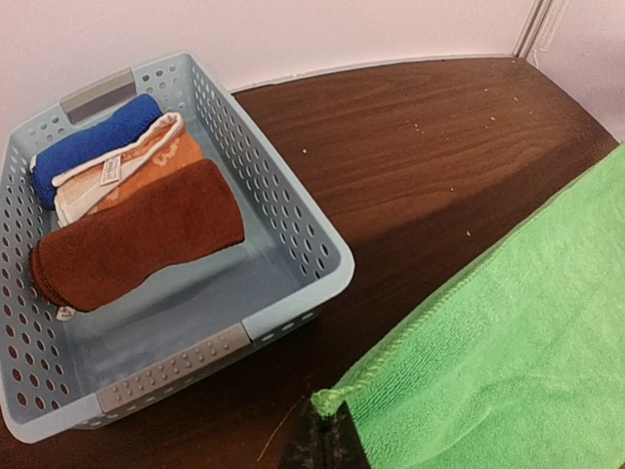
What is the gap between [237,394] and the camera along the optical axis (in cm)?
20.1

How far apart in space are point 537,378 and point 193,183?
301mm

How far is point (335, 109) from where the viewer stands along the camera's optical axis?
0.365 metres

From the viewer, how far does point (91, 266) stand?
184 mm

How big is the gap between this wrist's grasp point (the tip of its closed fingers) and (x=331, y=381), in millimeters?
124

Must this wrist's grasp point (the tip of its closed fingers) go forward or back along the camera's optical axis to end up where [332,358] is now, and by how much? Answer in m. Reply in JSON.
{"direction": "forward", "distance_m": 0.126}

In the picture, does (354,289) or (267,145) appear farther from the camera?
(354,289)

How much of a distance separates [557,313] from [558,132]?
0.334 meters

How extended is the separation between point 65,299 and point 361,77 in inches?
16.80

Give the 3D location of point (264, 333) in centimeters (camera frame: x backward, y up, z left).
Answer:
(-14.2, -4.0, 2.5)

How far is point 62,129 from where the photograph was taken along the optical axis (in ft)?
0.809

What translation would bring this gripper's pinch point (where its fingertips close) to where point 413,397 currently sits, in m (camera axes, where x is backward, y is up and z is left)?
(-0.095, -0.044, -0.058)

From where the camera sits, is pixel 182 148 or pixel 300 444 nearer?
pixel 300 444

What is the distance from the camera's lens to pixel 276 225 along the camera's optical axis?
239 millimetres

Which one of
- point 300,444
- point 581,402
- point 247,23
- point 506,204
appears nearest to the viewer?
point 300,444

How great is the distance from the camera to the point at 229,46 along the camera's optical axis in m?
0.345

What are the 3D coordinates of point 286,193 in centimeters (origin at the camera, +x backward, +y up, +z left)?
(-20.4, 3.2, 2.1)

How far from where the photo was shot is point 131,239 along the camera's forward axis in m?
0.193

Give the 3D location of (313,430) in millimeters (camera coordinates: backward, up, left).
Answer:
(-74, -47, 2)

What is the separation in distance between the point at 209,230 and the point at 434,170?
0.758 feet

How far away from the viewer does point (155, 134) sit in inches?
8.86

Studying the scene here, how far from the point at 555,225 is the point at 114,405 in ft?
1.211

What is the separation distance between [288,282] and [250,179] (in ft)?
0.287

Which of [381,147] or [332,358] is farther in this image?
[381,147]

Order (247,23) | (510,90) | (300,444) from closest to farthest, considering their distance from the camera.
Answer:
(300,444)
(247,23)
(510,90)

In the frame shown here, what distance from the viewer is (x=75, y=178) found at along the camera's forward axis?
216 mm

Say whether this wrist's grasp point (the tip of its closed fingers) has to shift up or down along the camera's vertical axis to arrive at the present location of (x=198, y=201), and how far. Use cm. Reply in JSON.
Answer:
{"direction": "up", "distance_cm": 8.2}
